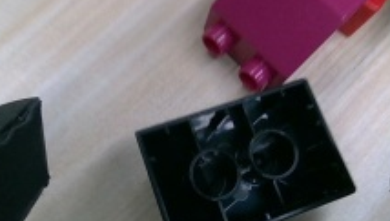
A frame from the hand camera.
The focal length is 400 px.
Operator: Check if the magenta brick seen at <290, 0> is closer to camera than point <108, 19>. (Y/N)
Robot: Y
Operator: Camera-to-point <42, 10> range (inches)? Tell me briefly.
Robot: The camera sees point <42, 10> at a depth of 5.1 inches.
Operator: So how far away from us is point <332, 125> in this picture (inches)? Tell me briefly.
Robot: Point <332, 125> sits 5.1 inches from the camera.
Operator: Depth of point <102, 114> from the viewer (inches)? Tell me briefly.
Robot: The depth at point <102, 114> is 4.8 inches.
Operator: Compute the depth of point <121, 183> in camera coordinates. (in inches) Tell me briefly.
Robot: Point <121, 183> sits 4.6 inches from the camera.
